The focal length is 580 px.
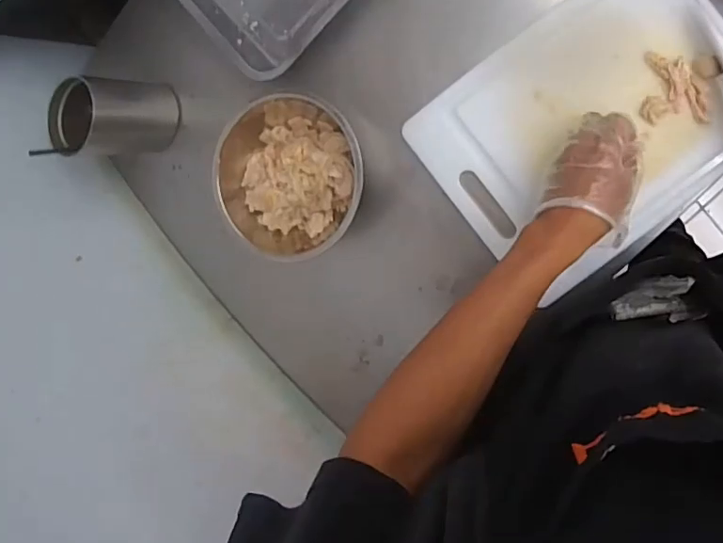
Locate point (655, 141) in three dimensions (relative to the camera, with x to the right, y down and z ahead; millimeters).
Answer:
(288, -132, 511)

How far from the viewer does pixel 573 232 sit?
45.6 centimetres

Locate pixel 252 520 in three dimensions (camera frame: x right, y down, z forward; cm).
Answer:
(-8.4, 16.5, 36.5)

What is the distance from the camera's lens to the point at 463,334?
426 mm

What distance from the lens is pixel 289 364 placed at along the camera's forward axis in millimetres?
738

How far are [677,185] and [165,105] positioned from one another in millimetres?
622

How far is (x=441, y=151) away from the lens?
59.7 cm

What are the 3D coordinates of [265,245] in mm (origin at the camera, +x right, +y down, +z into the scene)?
(-111, -28, 656)

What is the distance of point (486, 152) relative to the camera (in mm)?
578

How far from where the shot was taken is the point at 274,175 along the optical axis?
61.1 centimetres

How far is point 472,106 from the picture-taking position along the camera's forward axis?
573 millimetres

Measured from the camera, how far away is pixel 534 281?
446mm

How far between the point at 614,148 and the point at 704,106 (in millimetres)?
135

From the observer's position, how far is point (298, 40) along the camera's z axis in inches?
24.51
